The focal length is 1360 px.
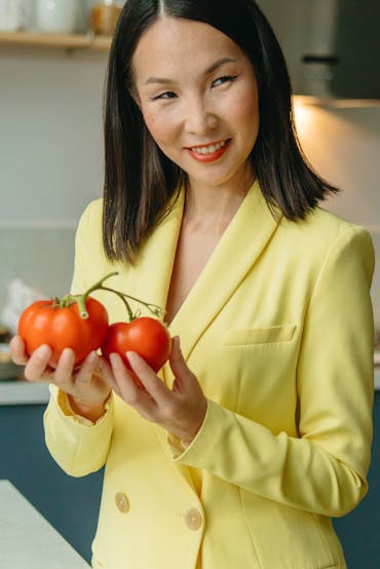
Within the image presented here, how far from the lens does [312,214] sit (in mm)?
1722

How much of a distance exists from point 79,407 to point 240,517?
241 millimetres

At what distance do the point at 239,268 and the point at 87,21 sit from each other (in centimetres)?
200

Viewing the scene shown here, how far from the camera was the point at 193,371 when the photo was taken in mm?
1679

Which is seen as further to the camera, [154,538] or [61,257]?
[61,257]

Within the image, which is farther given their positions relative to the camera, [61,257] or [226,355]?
[61,257]

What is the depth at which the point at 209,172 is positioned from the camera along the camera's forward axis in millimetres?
1711

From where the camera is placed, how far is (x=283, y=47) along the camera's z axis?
345 cm

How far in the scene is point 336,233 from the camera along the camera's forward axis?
5.53 ft

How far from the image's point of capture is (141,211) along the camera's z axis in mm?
1833

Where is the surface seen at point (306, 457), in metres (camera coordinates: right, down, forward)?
(0.14, 0.20, 1.57)

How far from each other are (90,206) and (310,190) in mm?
352

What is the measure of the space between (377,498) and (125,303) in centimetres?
175

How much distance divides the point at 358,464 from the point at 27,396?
4.73 feet

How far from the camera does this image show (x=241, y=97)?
167 centimetres

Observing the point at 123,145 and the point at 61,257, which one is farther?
the point at 61,257

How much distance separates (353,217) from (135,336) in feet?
7.90

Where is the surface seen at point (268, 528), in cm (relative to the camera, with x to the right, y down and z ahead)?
(9, 29, 163)

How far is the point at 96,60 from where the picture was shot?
142 inches

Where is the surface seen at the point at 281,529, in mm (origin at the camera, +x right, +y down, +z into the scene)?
(110, 293, 1632)

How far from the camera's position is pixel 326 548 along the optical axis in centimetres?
166
